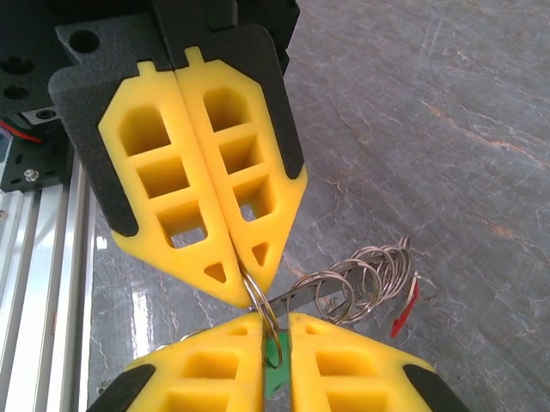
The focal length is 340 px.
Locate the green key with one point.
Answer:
(273,354)

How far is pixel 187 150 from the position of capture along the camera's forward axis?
0.081m

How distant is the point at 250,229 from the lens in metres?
0.090

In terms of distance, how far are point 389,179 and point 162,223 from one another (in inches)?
11.35

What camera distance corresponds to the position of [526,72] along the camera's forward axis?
1.386ft

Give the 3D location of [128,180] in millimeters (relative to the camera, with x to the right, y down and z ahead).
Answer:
(-35, -5, 78)

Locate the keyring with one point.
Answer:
(258, 302)

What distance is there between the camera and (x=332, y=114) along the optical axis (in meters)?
0.399

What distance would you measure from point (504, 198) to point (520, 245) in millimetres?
51

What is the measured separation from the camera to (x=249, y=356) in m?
0.068

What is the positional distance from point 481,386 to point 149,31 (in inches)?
11.01

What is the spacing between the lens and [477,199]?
0.315 meters

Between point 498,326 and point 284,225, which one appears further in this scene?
point 498,326

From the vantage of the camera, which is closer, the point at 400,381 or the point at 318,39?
the point at 400,381

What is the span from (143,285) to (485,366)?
269mm

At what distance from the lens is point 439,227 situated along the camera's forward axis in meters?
0.301

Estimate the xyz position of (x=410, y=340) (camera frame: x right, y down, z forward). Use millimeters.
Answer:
(98, 102, 247)

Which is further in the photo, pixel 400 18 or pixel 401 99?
pixel 400 18

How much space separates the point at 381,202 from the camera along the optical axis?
321 mm

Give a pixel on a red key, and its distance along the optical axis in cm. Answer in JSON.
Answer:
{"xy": [405, 315], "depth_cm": 25.3}
